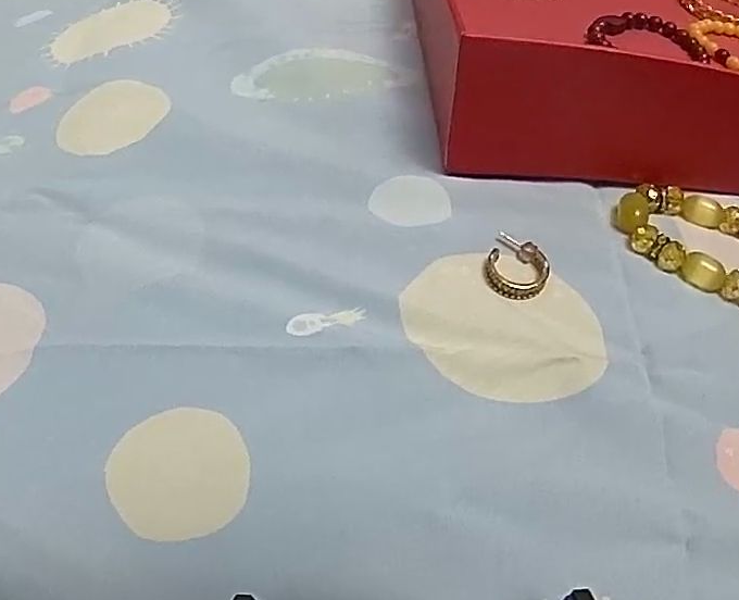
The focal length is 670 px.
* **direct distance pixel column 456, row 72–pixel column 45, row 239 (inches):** 5
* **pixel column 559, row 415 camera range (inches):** 6
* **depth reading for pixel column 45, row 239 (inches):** 8
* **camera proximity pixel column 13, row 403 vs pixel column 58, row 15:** pixel column 13, row 403
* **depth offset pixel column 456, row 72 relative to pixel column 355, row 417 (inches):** 1
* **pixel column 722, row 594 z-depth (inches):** 5
